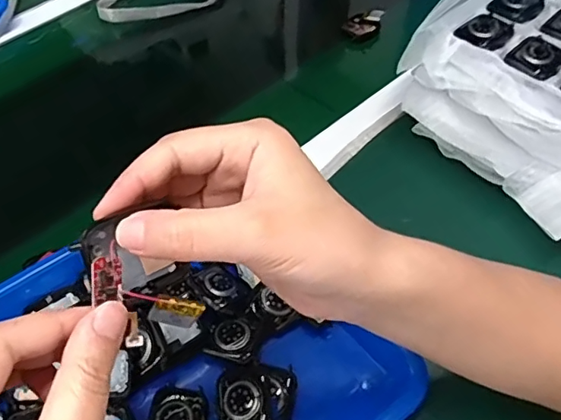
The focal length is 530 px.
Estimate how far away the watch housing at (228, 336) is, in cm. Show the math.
Edge pixels: (203, 339), (261, 339)
Real size: about 4.0 cm
Size in the image = 261 - 203 = 58 px
Distance = focal length * real size / size in the image = 530 * 4.0 / 58 = 36.6 cm
